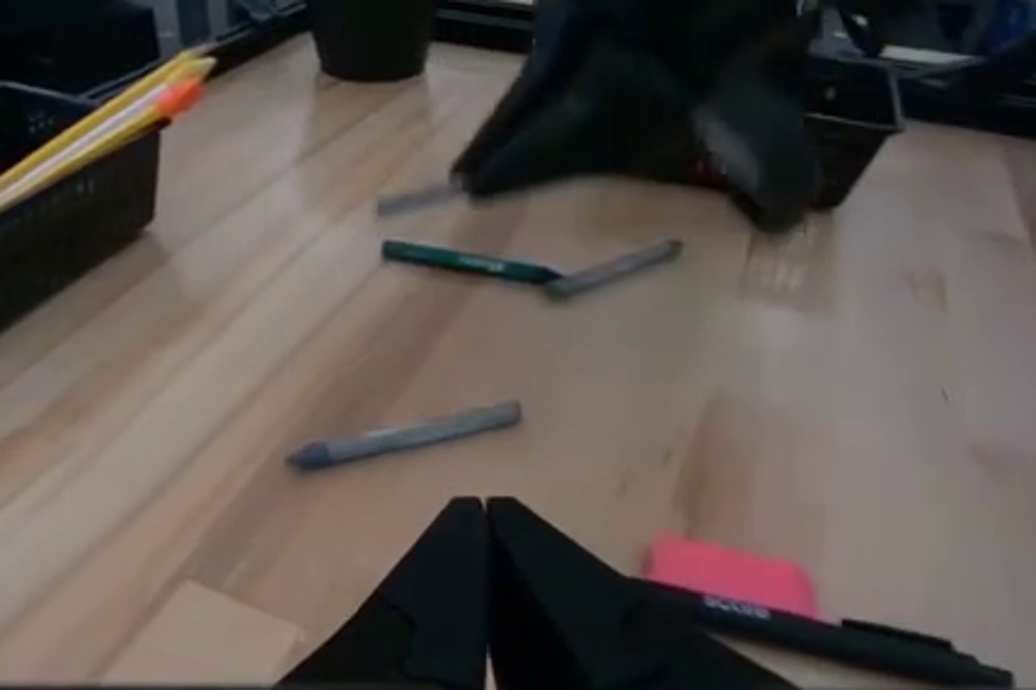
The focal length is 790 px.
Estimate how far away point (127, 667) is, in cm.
21.6
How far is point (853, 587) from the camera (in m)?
0.244
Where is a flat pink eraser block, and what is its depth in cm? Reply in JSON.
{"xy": [729, 575], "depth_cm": 23.8}
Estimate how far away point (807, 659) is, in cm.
22.4
